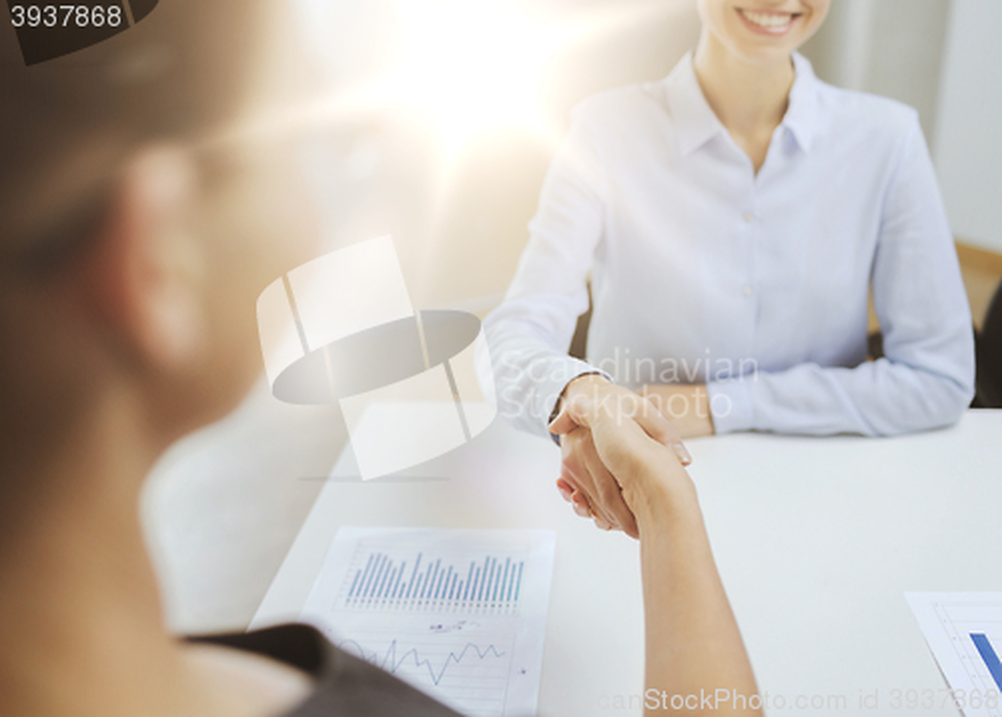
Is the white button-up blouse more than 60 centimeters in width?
No.
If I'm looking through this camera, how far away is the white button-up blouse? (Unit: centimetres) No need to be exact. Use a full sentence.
The distance between the lens and the white button-up blouse is 77 centimeters.
